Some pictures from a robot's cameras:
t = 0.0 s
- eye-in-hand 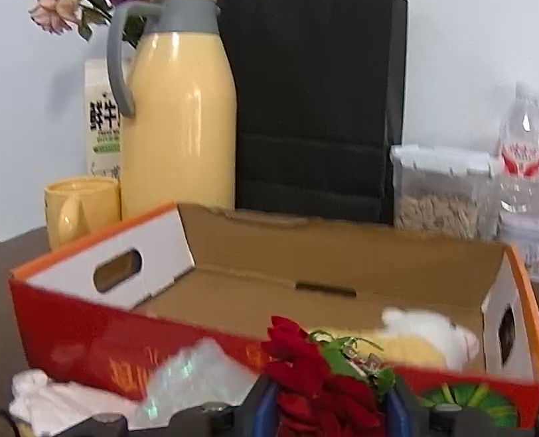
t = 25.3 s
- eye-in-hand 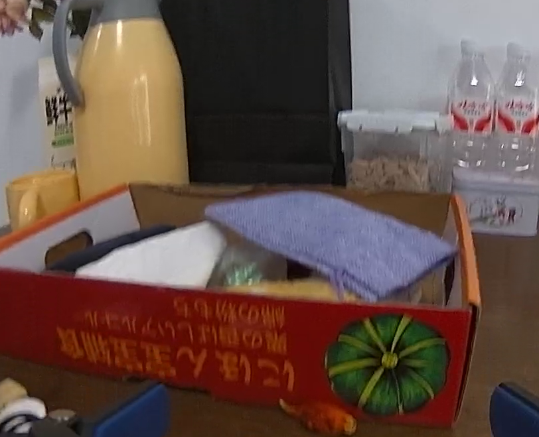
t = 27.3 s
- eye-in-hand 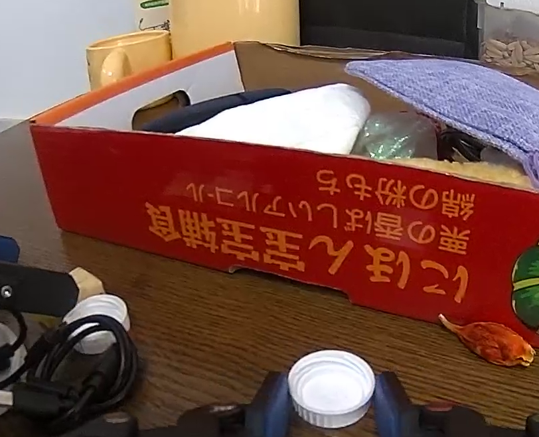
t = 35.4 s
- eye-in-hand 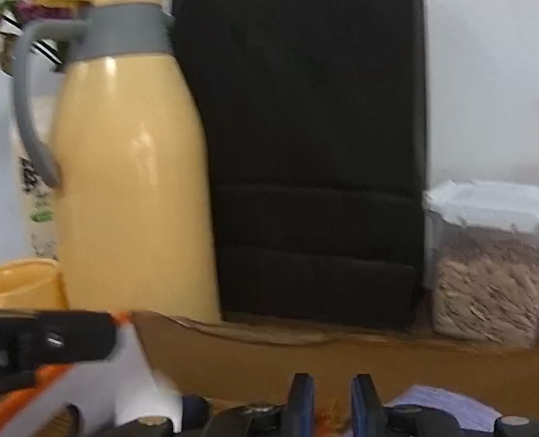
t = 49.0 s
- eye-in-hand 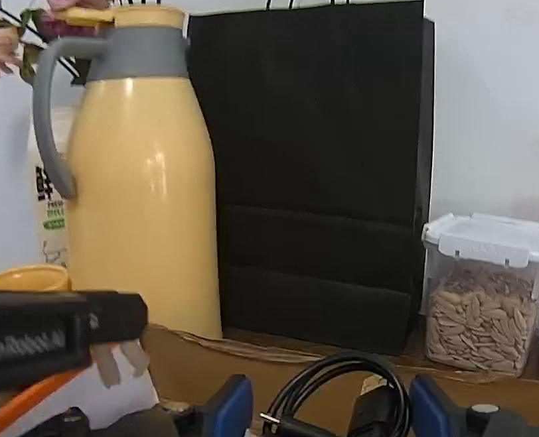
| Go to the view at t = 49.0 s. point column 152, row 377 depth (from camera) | 356 mm |
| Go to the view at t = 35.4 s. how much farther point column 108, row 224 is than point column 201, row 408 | 97 mm |
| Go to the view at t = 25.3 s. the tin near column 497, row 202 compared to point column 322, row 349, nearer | point column 322, row 349 |
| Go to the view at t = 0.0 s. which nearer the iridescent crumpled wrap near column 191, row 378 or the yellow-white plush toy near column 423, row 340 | the iridescent crumpled wrap |
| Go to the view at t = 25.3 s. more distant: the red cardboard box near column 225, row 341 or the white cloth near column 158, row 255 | the white cloth |
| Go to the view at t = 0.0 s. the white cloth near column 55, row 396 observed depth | 257 mm |
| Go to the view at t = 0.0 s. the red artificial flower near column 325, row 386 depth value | 124 mm |
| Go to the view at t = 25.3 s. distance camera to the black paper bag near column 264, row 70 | 597 mm |
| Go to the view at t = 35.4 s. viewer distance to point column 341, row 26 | 400 mm |
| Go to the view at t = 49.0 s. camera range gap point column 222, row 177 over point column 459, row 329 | 104 mm |
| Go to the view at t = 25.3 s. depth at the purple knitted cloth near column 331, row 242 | 277 mm |
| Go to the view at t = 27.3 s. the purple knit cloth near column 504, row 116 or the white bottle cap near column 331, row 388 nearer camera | the white bottle cap |
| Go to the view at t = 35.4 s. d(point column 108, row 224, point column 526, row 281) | 332 mm |
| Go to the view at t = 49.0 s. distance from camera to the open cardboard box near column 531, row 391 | 255 mm |
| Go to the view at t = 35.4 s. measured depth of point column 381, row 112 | 398 mm |
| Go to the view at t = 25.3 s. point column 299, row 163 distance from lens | 607 mm |
